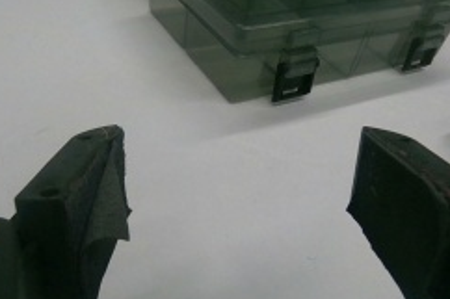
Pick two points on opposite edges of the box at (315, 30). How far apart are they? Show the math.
Physical size ≈ 19.7 cm
Edges: (168, 30), (449, 30)
Size in pixels = 449 - 168 = 281 px
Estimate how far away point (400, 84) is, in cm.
28.3
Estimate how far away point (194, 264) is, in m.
0.162
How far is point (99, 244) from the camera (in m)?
0.092
